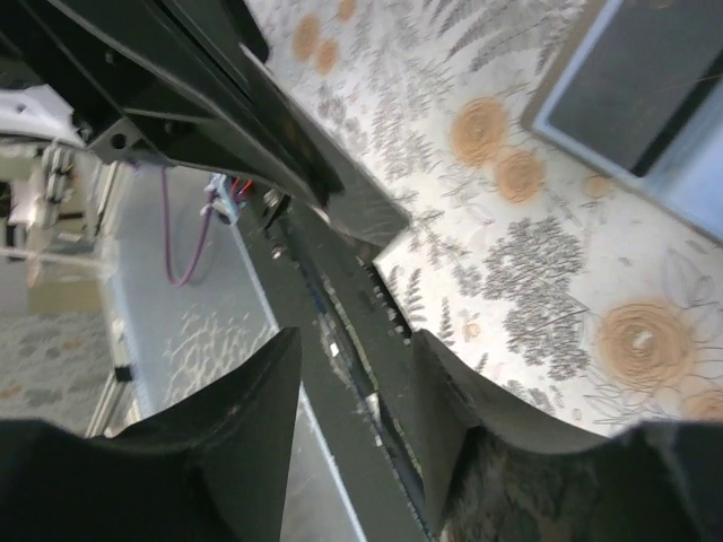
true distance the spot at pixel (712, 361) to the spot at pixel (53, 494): 233 millimeters
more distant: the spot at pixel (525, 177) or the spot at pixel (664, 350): The spot at pixel (525, 177)
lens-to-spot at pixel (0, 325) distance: 2024 millimeters
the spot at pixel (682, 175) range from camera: 200 millimeters
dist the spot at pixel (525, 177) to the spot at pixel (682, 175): 77 millimeters
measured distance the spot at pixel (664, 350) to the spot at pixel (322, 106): 302 millimeters
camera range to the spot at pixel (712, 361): 198 millimeters
